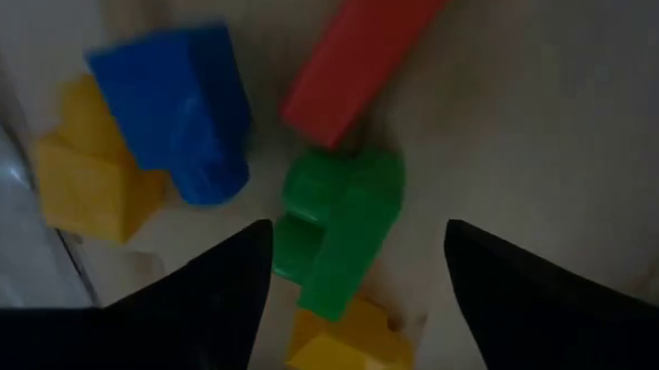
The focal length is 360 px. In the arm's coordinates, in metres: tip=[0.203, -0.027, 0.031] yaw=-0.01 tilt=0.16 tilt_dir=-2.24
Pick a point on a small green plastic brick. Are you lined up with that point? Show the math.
Small green plastic brick: pixel (341, 223)
Spot straight below the gripper: (366, 211)
Gap right in the picture: about -0.009 m
Gap up in the picture: about -0.006 m
Picture right, in the arm's axes = (cos(yaw), sin(yaw)) = (cos(-0.01), sin(-0.01)) = (1.000, -0.010)
Picture up, in the arm's axes = (-sin(yaw), cos(yaw)) = (0.010, 1.000)
Move = gap right * picture right + gap up * picture up = -0.009 * (1.000, -0.010) + (-0.006) * (0.010, 1.000) = (-0.009, -0.006) m
New position = tip + move = (0.203, -0.027) + (-0.009, -0.006) = (0.194, -0.033) m
Length of the move = sqrt((-0.009)^2 + (-0.006)^2) = 0.011 m
Lined up (within 0.02 m)? 0.011 < 0.02, so yes
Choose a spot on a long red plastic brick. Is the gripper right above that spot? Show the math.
Long red plastic brick: pixel (363, 45)
Spot straight below the gripper: (366, 211)
Gap right in the picture: about -0.004 m
Gap up in the picture: about 0.052 m
Picture right, in the arm's axes = (cos(yaw), sin(yaw)) = (cos(-0.01), sin(-0.01)) = (1.000, -0.010)
Picture up, in the arm's axes = (-sin(yaw), cos(yaw)) = (0.010, 1.000)
Move = gap right * picture right + gap up * picture up = -0.004 * (1.000, -0.010) + 0.052 * (0.010, 1.000) = (-0.003, 0.052) m
New position = tip + move = (0.203, -0.027) + (-0.003, 0.052) = (0.200, 0.025) m
Length of the move = sqrt((-0.003)^2 + 0.052^2) = 0.052 m
Lined up (within 0.02 m)? 0.052 >= 0.02, so no
